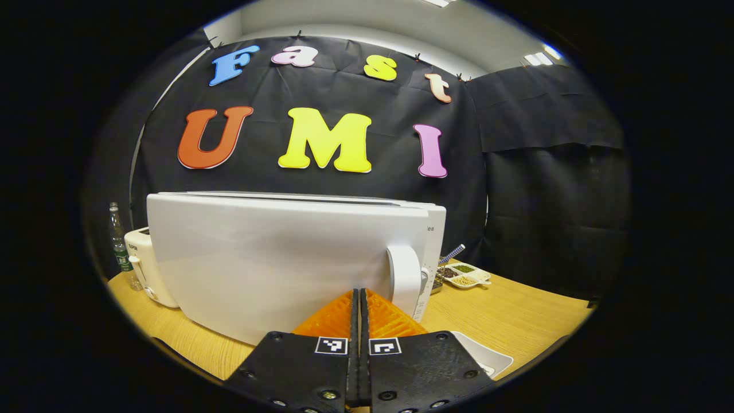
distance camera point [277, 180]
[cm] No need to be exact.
about 56 centimeters
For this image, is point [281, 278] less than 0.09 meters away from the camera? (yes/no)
no
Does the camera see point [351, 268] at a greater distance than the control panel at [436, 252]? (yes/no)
no
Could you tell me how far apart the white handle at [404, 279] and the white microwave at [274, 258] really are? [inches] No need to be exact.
about 4 inches
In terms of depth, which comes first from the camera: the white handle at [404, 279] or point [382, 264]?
the white handle at [404, 279]
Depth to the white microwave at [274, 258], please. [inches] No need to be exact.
about 5 inches
